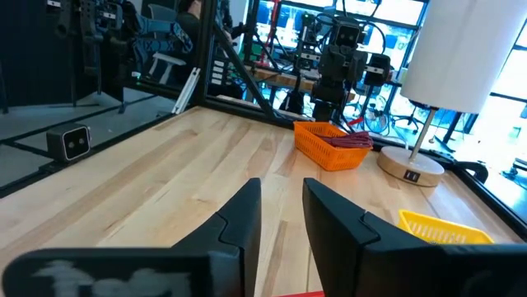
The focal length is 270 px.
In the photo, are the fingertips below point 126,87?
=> yes
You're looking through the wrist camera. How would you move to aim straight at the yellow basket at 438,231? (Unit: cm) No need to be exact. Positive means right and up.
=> +22, -16
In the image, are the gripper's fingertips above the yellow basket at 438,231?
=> yes
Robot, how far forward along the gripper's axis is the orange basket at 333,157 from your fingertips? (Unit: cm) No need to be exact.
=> 40
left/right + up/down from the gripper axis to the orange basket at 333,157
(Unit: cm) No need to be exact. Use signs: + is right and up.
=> +13, -15
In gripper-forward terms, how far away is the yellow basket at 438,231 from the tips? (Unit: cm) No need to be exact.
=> 19
